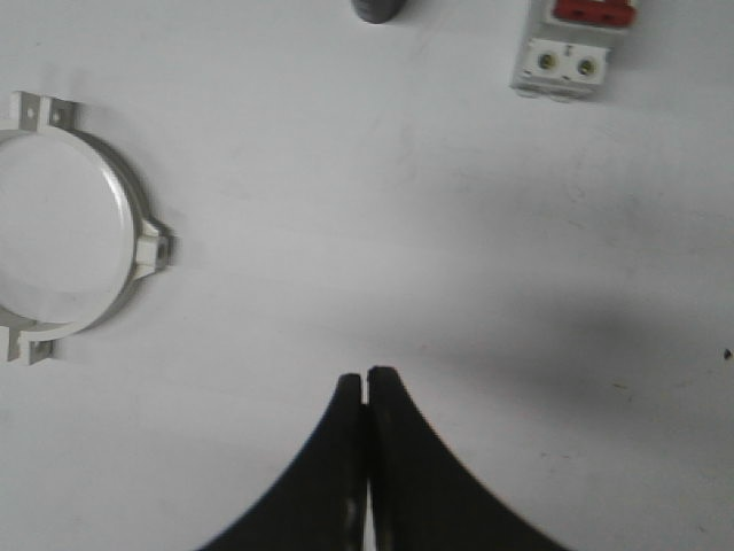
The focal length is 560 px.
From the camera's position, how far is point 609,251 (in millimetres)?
302

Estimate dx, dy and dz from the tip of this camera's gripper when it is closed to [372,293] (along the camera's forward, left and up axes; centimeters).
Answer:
(20.2, -0.2, 1.4)

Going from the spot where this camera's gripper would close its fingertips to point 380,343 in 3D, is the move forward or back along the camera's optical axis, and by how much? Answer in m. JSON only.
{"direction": "forward", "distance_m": 0.204}

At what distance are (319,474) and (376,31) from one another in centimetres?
27.4

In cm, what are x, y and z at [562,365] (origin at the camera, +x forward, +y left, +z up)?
(31.1, -10.9, -5.7)

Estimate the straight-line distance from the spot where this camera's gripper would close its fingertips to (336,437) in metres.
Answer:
0.031

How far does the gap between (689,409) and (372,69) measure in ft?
0.822

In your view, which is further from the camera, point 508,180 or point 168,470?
point 168,470

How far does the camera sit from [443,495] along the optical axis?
7.1cm

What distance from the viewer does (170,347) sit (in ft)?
1.120

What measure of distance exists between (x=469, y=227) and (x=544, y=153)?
55 millimetres

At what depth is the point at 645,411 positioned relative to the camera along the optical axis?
309 mm

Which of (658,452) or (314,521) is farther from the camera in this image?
(658,452)

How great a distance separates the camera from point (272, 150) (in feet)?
1.046

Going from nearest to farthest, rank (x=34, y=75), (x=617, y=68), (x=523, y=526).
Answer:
(x=523, y=526)
(x=617, y=68)
(x=34, y=75)

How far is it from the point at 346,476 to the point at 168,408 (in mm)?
298

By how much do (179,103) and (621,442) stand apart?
12.27 inches

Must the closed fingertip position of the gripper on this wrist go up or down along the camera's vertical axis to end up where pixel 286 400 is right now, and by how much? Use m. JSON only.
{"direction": "down", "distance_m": 0.048}

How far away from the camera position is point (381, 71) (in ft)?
1.005

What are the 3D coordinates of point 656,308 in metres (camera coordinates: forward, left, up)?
(0.303, -0.156, -0.024)

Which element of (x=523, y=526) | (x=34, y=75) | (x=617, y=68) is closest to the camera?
(x=523, y=526)

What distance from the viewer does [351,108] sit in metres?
0.310

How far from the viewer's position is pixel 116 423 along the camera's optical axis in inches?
13.76

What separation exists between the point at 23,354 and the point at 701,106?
395 millimetres

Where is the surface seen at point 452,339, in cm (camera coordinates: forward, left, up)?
(31.6, -5.0, -4.3)

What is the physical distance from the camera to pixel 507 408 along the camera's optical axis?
0.317 m

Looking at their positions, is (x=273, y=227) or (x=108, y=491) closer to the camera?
(x=273, y=227)
